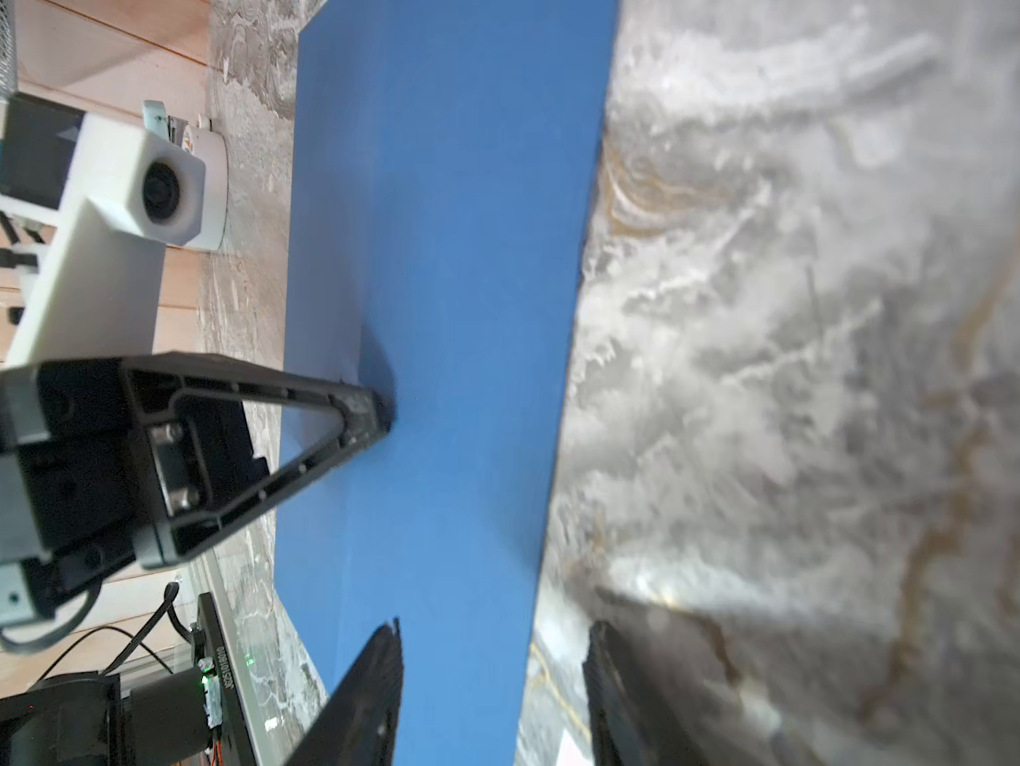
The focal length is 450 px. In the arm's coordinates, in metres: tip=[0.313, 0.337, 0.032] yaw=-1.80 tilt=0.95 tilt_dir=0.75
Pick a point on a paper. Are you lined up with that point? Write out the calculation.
Paper: at (450, 277)
Where the gripper would land if it went straight down: (557, 626)
Gap right in the picture ≈ -0.039 m
Gap up in the picture ≈ 0.083 m
Picture right, in the arm's axes = (cos(yaw), sin(yaw)) = (cos(-1.80), sin(-1.80)) = (-0.227, -0.974)
Picture up, in the arm's axes = (-sin(yaw), cos(yaw)) = (0.974, -0.227)
Move = gap right × picture right + gap up × picture up = -0.039 × (-0.227, -0.974) + 0.083 × (0.974, -0.227) = (0.090, 0.019) m
Target = tip + move = (0.313, 0.337) + (0.090, 0.019) = (0.403, 0.356) m
Length of the move = √(0.090² + 0.019²) = 0.092 m
Lined up (within 0.02 m)? 0.092 ≥ 0.02, so no
